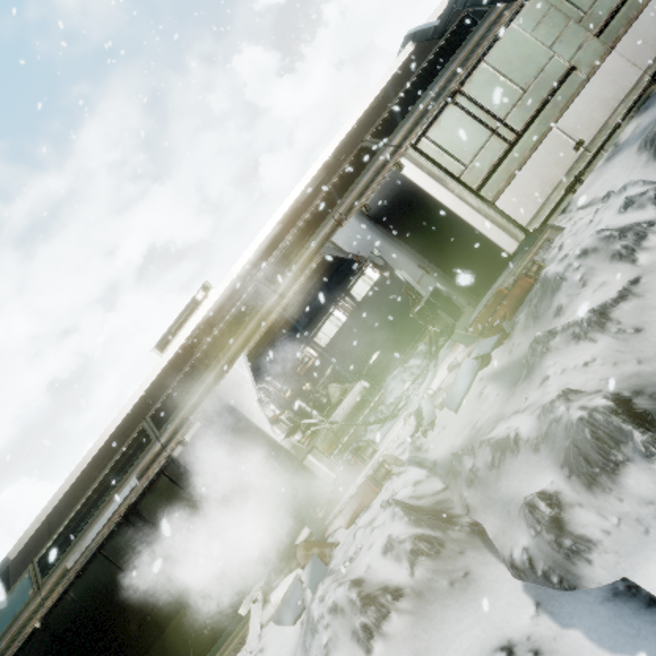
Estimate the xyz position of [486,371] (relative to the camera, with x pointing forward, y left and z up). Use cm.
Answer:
(758, -227, -65)

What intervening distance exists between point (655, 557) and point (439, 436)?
357cm

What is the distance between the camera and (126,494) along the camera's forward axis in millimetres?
8963

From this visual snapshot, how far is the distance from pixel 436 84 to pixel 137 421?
937cm

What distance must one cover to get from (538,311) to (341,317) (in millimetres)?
11092

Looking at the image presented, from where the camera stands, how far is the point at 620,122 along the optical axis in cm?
982

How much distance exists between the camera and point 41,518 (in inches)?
445

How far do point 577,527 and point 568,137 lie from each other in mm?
7755

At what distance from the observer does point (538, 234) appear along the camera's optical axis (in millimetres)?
8979

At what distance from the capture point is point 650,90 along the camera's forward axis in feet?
32.5

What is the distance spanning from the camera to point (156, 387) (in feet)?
37.0

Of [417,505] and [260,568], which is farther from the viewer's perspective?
[260,568]

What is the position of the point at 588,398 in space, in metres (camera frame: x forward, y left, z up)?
(4.70, -2.29, -0.64)

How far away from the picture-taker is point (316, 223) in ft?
48.0

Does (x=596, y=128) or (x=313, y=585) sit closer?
(x=313, y=585)

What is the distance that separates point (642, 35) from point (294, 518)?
35.5ft

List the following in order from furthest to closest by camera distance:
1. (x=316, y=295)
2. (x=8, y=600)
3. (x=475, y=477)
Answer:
(x=316, y=295) → (x=8, y=600) → (x=475, y=477)

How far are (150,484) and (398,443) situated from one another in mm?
4374

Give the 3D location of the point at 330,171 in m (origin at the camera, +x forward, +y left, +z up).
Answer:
(11.88, -0.01, 3.60)

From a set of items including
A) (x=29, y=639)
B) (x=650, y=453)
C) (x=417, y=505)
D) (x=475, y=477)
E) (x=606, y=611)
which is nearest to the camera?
(x=606, y=611)

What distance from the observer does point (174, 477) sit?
340 inches

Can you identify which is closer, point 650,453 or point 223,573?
point 650,453

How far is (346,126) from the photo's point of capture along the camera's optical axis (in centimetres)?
1266
